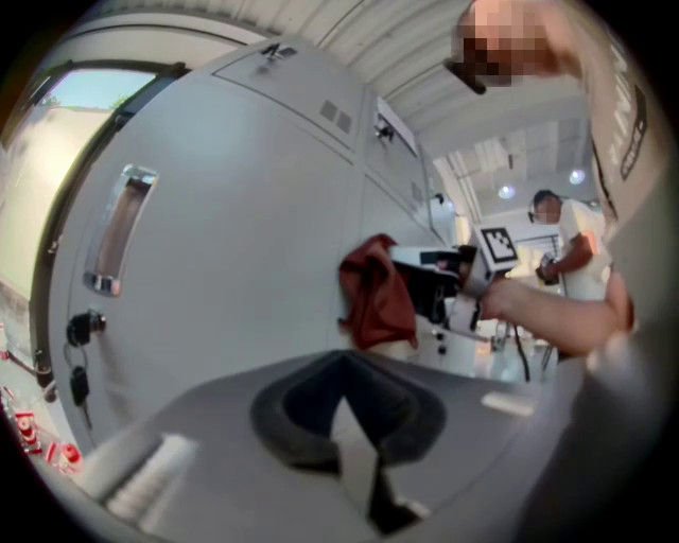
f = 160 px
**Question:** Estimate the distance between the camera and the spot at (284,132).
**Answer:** Approximately 6.4 inches.

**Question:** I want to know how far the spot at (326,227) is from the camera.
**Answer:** Looks like 7.6 inches.

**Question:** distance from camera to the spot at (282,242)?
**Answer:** Estimated at 6.2 inches.

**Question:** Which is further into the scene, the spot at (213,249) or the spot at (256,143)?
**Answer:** The spot at (256,143) lies farther out.

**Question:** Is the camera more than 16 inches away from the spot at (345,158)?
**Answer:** nope

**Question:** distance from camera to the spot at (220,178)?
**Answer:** I'd say 4.6 inches.

